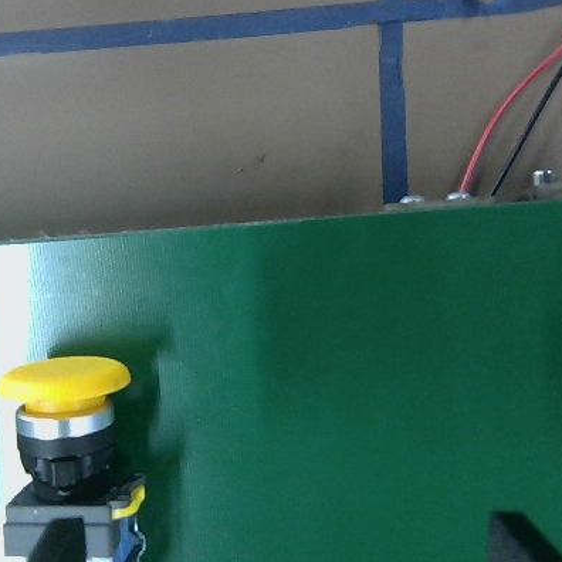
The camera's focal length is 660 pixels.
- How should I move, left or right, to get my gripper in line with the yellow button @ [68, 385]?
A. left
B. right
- A.
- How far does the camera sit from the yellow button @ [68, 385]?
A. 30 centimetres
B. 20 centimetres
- B.
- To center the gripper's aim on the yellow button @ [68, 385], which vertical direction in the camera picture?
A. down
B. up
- B.
